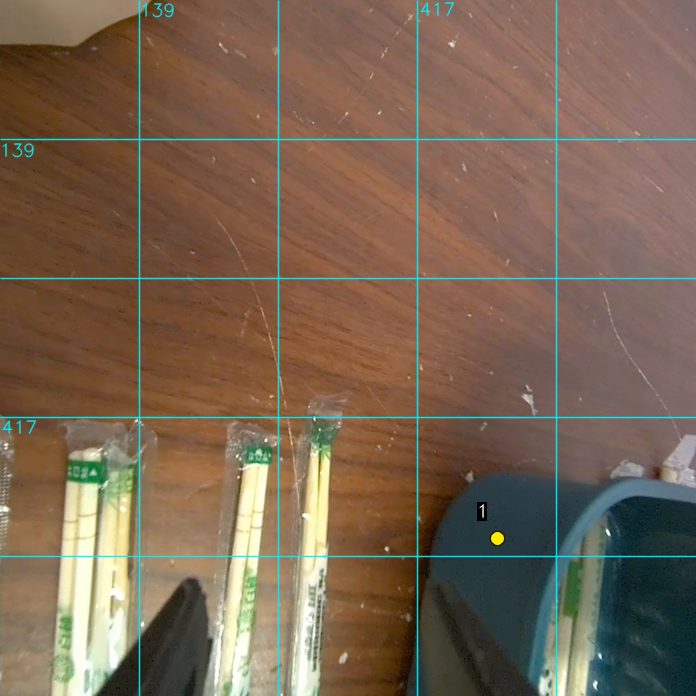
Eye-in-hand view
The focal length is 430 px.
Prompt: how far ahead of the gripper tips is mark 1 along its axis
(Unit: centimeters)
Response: approx. 5.0 cm

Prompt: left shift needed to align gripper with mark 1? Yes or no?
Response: no

